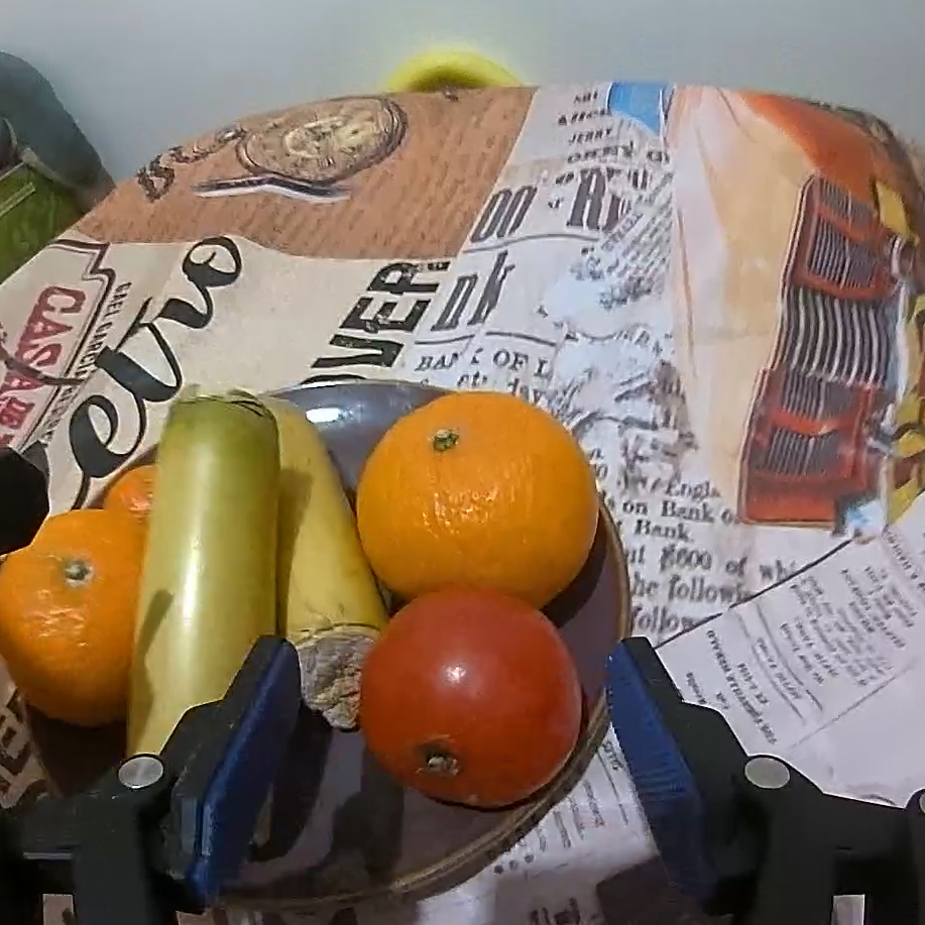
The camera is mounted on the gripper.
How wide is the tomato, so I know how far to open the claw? 4.7cm wide.
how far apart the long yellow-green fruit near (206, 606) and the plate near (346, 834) 6.5cm or so.
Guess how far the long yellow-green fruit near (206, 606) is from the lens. Approximately 13.5cm.
